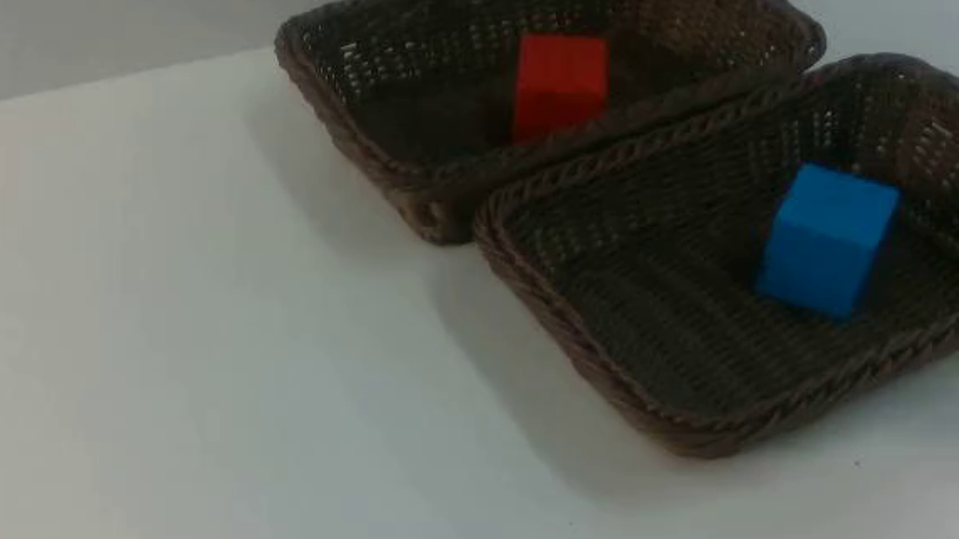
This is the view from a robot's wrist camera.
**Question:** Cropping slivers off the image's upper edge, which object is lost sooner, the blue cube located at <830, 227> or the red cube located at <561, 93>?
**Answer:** the red cube

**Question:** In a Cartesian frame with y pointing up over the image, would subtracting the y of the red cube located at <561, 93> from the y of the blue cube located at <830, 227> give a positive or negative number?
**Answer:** negative

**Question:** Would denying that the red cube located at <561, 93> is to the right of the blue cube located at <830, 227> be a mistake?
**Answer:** no

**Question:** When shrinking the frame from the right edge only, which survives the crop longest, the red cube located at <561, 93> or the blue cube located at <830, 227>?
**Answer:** the red cube

